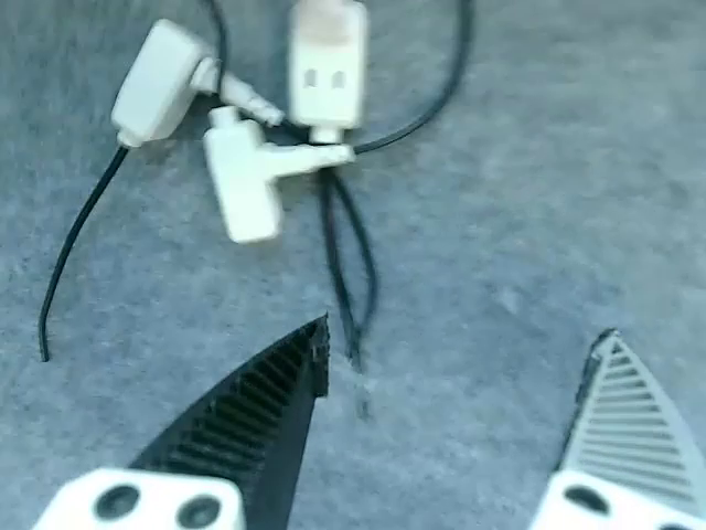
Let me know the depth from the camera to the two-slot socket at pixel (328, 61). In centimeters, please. 21 centimeters
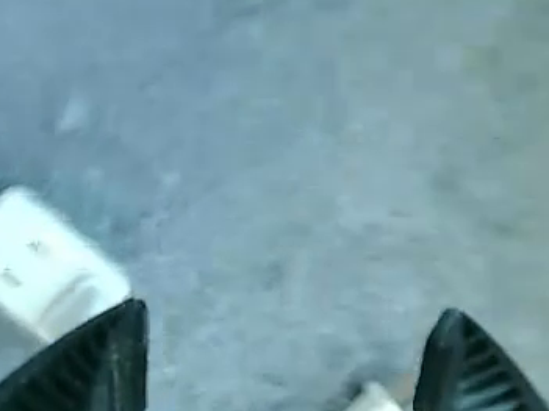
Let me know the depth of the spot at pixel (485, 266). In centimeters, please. 27 centimeters
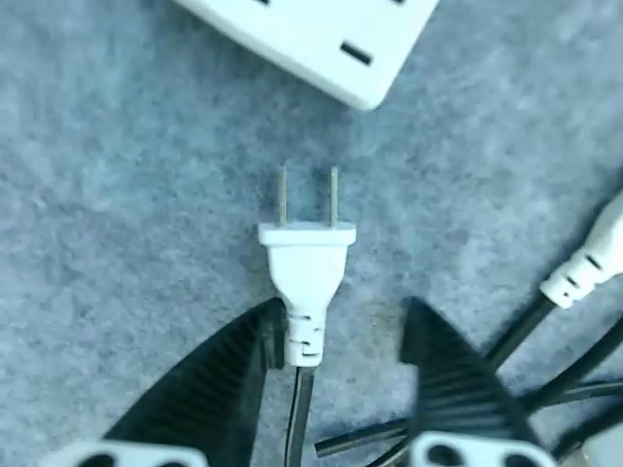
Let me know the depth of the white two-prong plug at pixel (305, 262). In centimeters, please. 10 centimeters
